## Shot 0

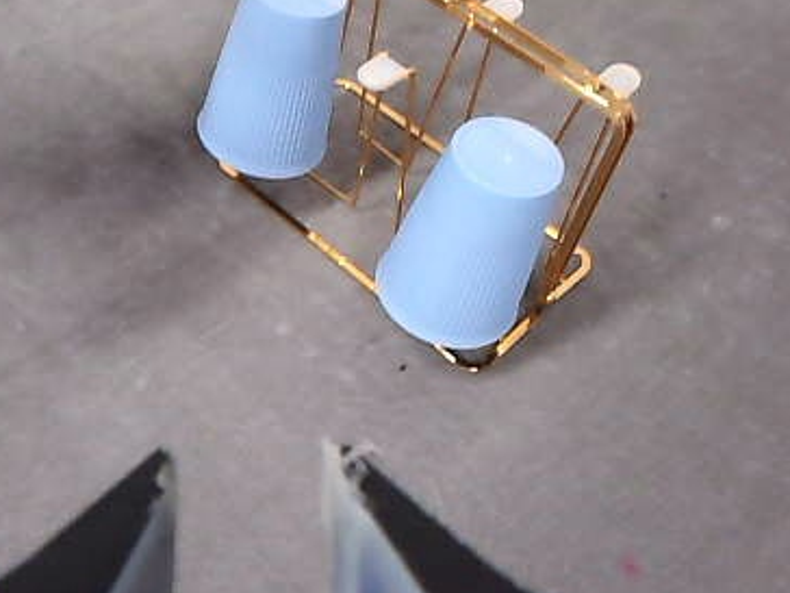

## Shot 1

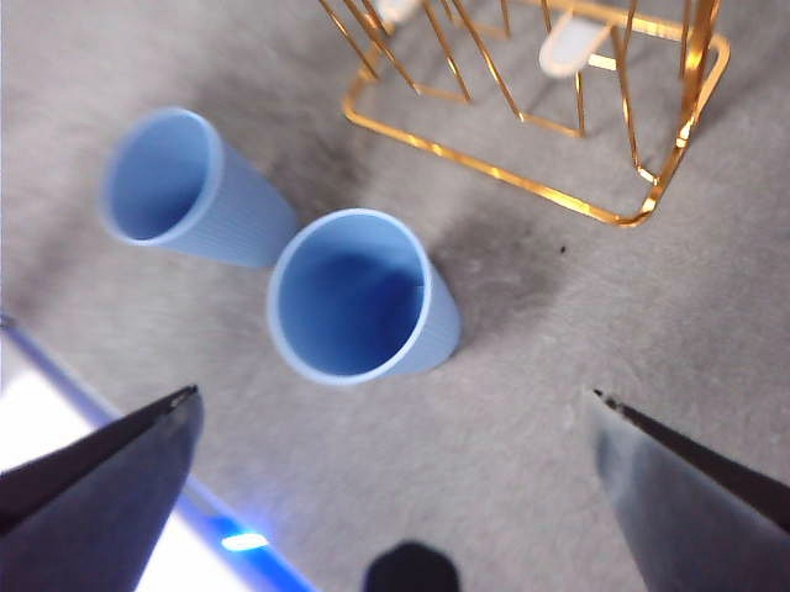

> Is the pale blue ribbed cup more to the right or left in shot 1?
left
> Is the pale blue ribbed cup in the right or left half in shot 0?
left
